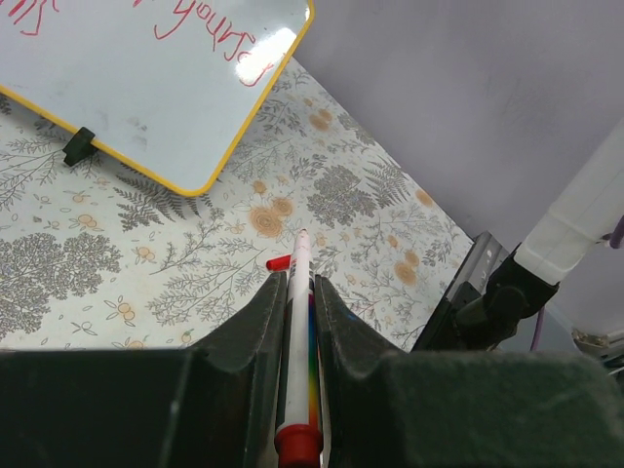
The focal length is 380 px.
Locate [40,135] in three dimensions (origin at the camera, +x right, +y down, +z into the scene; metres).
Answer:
(-0.263, -0.102, 0.377)

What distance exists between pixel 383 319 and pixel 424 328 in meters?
0.073

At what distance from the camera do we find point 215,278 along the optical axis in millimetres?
386

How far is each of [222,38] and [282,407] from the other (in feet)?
1.389

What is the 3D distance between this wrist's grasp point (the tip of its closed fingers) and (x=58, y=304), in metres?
0.247

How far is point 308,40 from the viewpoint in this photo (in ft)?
2.608

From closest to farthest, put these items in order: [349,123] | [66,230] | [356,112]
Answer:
[66,230], [349,123], [356,112]

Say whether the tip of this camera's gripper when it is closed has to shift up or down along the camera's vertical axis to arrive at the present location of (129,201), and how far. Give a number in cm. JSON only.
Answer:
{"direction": "up", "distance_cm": 5.5}

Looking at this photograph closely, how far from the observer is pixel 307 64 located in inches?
32.15

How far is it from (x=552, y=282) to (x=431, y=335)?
15.6 cm

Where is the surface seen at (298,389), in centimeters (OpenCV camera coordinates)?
(-0.1, 3.5, 8.8)

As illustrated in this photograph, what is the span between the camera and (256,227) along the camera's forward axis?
17.91 inches

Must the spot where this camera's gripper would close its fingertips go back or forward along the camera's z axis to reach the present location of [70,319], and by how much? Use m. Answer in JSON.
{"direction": "forward", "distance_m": 0.148}

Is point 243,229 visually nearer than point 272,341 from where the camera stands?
No

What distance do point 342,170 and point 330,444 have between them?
57.5 centimetres

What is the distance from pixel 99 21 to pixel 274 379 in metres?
0.433

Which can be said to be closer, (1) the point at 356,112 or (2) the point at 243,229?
(2) the point at 243,229

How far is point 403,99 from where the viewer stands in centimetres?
73.8

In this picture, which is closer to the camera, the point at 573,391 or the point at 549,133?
the point at 573,391

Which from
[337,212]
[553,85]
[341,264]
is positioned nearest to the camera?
[341,264]

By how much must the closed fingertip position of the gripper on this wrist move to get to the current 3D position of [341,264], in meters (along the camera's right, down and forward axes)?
(0.049, 0.017, 0.343)

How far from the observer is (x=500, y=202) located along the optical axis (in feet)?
2.351

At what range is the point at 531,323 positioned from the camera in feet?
2.157

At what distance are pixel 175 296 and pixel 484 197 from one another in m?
0.611

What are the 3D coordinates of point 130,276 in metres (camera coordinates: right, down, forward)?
(-0.157, 0.035, 0.342)

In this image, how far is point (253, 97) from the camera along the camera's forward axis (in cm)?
41.8

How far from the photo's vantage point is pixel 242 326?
9.2 centimetres
